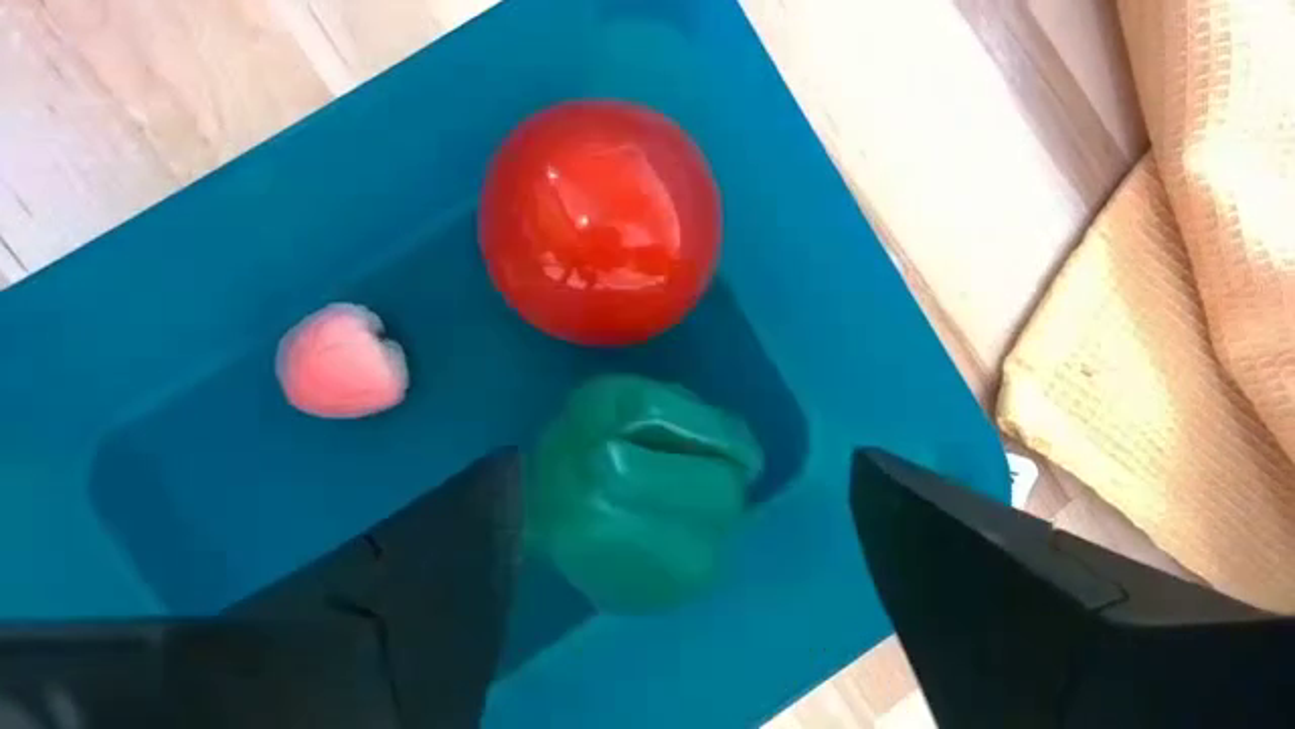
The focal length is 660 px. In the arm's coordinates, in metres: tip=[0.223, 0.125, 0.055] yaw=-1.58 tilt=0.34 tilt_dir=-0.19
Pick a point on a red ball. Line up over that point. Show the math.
Red ball: at (599, 219)
Spot straight below the gripper: (687, 452)
Offset right in the picture: about -0.017 m
Offset up in the picture: about 0.045 m
Picture right, in the arm's axes = (cos(yaw), sin(yaw)) = (cos(-1.58), sin(-1.58)) = (-0.009, -1.000)
Picture up, in the arm's axes = (-sin(yaw), cos(yaw)) = (1.000, -0.009)
Move = offset right * picture right + offset up * picture up = -0.017 * (-0.009, -1.000) + 0.045 * (1.000, -0.009) = (0.045, 0.017) m
Goal = tip + move = (0.223, 0.125) + (0.045, 0.017) = (0.268, 0.142) m
Length of the move = sqrt(0.045^2 + 0.017^2) = 0.048 m
Lined up before moving (within 0.02 m)? 0.048 >= 0.02, so no
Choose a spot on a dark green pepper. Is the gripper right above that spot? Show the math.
Dark green pepper: at (646, 487)
Spot straight below the gripper: (687, 452)
Offset right in the picture: about -0.008 m
Offset up in the picture: about -0.006 m
Picture right, in the arm's axes = (cos(yaw), sin(yaw)) = (cos(-1.58), sin(-1.58)) = (-0.009, -1.000)
Picture up, in the arm's axes = (-sin(yaw), cos(yaw)) = (1.000, -0.009)
Move = offset right * picture right + offset up * picture up = -0.008 * (-0.009, -1.000) + (-0.006) * (1.000, -0.009) = (-0.006, 0.008) m
Goal = tip + move = (0.223, 0.125) + (-0.006, 0.008) = (0.217, 0.133) m
Length of the move = sqrt((-0.006)^2 + 0.008^2) = 0.010 m
Lined up (within 0.02 m)? 0.010 < 0.02, so yes
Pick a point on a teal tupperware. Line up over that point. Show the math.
Teal tupperware: at (183, 304)
Spot straight below the gripper: (687, 452)
Offset right in the picture: about -0.121 m
Offset up in the picture: about 0.030 m
Picture right, in the arm's axes = (cos(yaw), sin(yaw)) = (cos(-1.58), sin(-1.58)) = (-0.009, -1.000)
Picture up, in the arm's axes = (-sin(yaw), cos(yaw)) = (1.000, -0.009)
Move = offset right * picture right + offset up * picture up = -0.121 * (-0.009, -1.000) + 0.030 * (1.000, -0.009) = (0.031, 0.121) m
Goal = tip + move = (0.223, 0.125) + (0.031, 0.121) = (0.254, 0.246) m
Length of the move = sqrt(0.031^2 + 0.121^2) = 0.125 m
Lined up before moving (within 0.02 m)? 0.125 >= 0.02, so no
